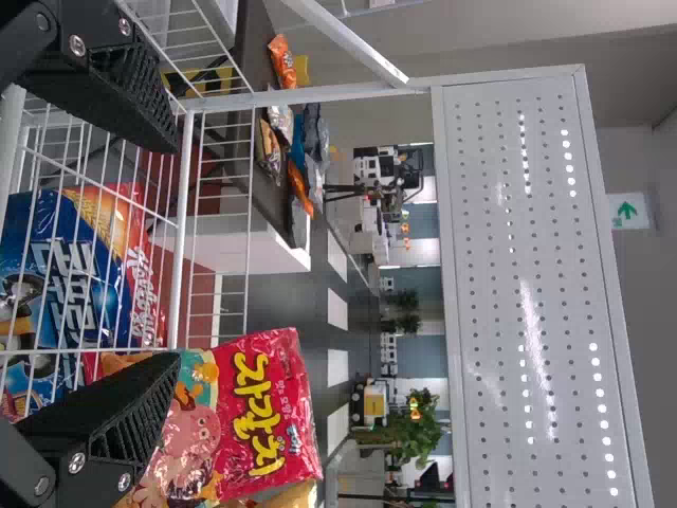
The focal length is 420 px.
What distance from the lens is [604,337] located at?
448 mm

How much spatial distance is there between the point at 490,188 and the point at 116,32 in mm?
455

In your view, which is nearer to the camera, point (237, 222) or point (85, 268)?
point (85, 268)

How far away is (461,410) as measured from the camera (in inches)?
17.83

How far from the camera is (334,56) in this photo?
200.5 cm

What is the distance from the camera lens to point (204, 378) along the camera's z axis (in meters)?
0.43

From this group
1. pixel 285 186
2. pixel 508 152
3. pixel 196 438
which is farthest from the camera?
pixel 285 186

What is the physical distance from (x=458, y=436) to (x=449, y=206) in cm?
26.0

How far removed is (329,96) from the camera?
0.57 meters

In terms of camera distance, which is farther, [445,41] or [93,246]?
[445,41]

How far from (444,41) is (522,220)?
65.27 inches

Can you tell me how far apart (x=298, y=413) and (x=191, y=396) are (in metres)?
0.13

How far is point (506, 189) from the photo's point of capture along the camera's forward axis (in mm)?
496

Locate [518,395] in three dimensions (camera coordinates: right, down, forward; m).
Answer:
(0.190, 0.156, 0.448)

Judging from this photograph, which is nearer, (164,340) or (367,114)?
(164,340)

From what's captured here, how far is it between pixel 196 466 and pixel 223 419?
4.8 centimetres

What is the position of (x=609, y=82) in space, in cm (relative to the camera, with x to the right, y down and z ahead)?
(129.6, -82.6, 200.7)

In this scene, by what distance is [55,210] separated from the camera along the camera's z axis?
1.321 feet

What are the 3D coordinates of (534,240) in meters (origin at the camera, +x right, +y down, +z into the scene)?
(0.221, -0.012, 0.479)

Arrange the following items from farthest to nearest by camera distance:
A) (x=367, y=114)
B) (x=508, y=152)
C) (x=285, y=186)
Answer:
(x=367, y=114) > (x=285, y=186) > (x=508, y=152)

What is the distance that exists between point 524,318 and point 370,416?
23.170ft

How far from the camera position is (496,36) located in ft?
5.91

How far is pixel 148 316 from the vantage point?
0.50 metres
